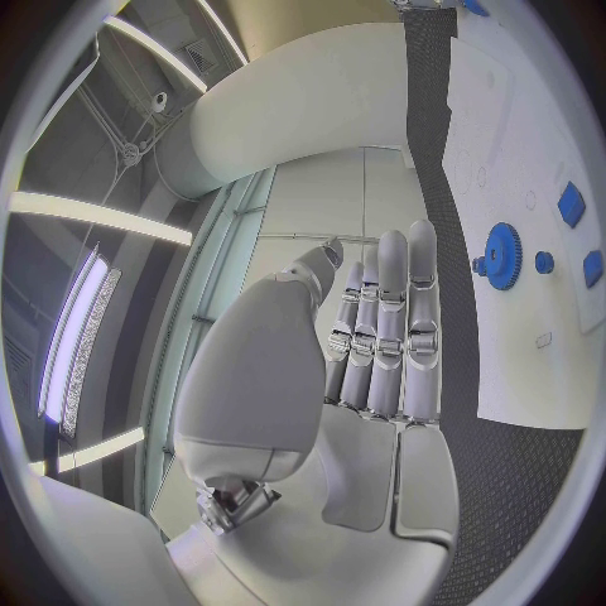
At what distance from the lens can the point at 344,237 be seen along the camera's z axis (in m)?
1.17

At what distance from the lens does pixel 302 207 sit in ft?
4.49

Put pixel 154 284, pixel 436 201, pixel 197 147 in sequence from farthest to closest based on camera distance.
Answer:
pixel 154 284 > pixel 197 147 > pixel 436 201

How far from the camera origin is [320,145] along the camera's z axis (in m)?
1.08

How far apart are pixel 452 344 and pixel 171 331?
7.058 ft

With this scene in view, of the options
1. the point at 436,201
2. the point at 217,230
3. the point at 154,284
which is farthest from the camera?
the point at 217,230

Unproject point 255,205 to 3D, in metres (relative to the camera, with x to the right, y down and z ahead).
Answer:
(-0.653, -1.031, 2.026)

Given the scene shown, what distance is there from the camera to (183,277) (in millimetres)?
1512

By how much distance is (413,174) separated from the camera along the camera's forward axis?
114.5cm

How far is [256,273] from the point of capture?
1.32 meters

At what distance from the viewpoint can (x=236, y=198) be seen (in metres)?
2.07

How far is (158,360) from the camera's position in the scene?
4.440 feet

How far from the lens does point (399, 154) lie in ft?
4.03

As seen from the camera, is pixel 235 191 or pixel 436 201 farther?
pixel 235 191

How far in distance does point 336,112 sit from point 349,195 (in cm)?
53.1

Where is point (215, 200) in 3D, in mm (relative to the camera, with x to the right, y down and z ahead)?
(-1042, -962, 1673)

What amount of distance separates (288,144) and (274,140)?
111 millimetres

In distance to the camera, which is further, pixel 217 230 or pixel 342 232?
pixel 217 230

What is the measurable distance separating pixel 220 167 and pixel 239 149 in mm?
289

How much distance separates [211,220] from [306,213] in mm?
1180

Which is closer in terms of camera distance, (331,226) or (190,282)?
(331,226)

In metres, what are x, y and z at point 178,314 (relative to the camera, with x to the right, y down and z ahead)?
(-1.388, 0.089, 1.570)

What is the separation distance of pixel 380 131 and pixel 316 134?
1.487ft
